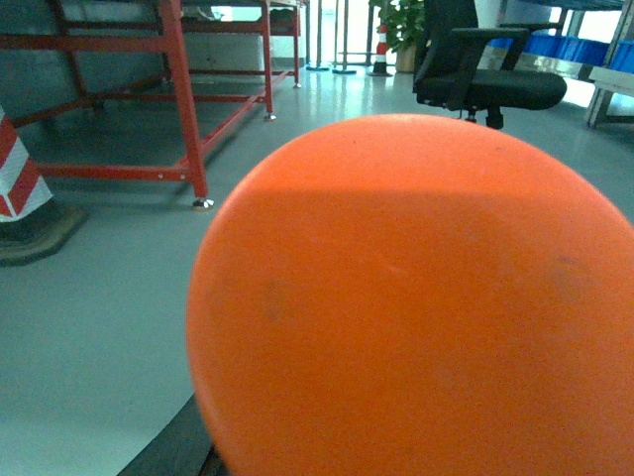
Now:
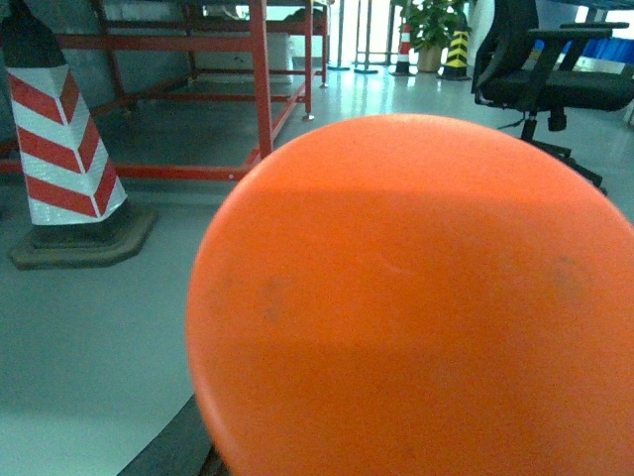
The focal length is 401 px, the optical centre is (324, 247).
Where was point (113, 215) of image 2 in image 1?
[32, 214]
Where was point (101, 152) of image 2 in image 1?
[18, 152]
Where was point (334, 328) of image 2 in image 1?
moved
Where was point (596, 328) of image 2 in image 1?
moved
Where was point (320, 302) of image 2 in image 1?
moved
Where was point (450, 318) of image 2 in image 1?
moved
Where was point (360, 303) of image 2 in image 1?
moved
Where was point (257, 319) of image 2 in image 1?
moved
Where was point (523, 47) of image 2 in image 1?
[455, 46]
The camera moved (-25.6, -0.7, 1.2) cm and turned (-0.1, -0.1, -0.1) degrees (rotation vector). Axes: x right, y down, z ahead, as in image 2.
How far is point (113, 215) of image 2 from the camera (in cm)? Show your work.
Same point in image 1: (32, 214)
Lens distortion: small
With the camera's turn undone = (32, 214) rotated by (0.1, 0.1, 0.1) degrees = (33, 213)
Parallax in x = 33 - 113 = -80 px
Pixels from centre = 33 - 324 = -291 px
Depth = (focal length · move right - pixels from centre · move ahead) / parallax = (401 · (-25.6) - (-291) · 1.2) / (-80) = (-10265.6 - (-349.2)) / (-80) = -9916.4 / (-80) = 124.0 cm
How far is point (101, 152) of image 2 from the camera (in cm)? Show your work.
Same point in image 1: (18, 152)
Lens distortion: small
With the camera's turn undone = (18, 152) rotated by (0.1, 0.1, 0.1) degrees = (19, 151)
Parallax in x = 19 - 101 = -82 px
Pixels from centre = 19 - 324 = -305 px
Depth = (focal length · move right - pixels from centre · move ahead) / parallax = (401 · (-25.6) - (-305) · 1.2) / (-82) = (-10265.6 - (-366)) / (-82) = -9899.6 / (-82) = 120.7 cm
